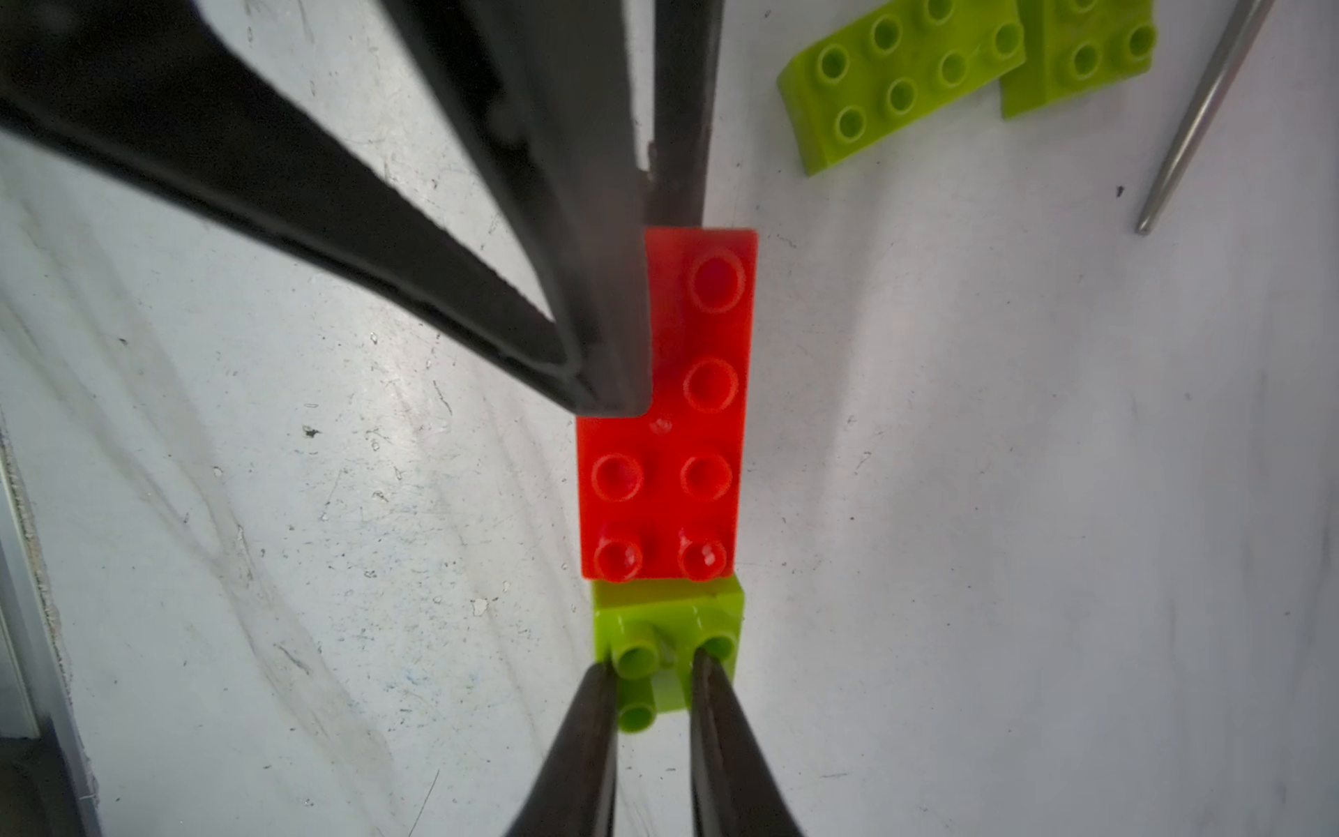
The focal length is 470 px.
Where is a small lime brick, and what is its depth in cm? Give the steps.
Location: (662, 617)
Edge pixels: (595, 657), (737, 652)
Size in the image = sqrt((737 - 595)^2 + (657 - 652)^2) = 142 px
Physical size: about 2.9 cm
Distance = focal length * physical size / size in the image = 470 * 2.9 / 142 = 9.6 cm
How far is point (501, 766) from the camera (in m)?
0.235
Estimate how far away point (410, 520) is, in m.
0.195
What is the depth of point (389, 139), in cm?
15.6
